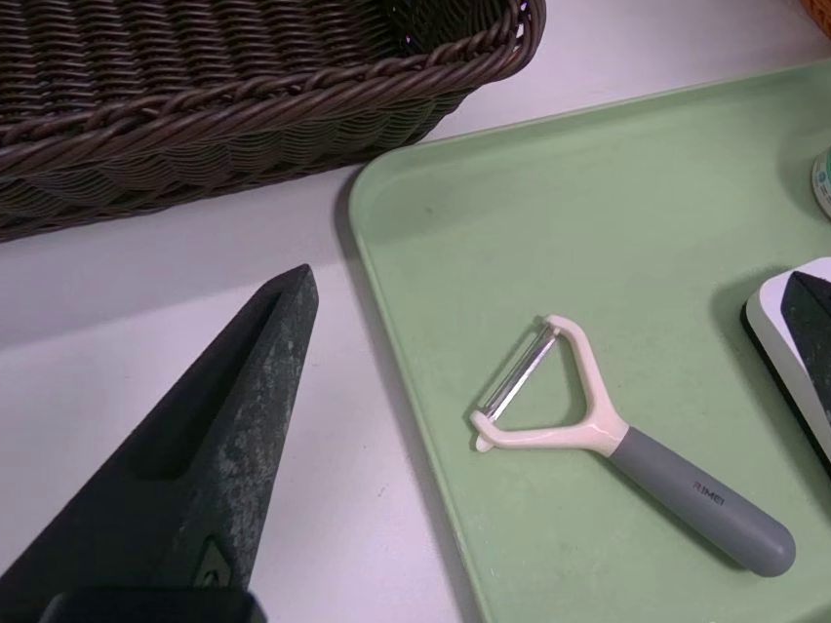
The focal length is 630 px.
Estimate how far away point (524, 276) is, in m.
0.302
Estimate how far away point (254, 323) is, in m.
0.100
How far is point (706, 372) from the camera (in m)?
0.299
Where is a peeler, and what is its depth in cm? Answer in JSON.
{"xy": [739, 528], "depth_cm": 25.4}
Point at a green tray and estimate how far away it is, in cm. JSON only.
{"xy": [613, 216], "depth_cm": 32.3}
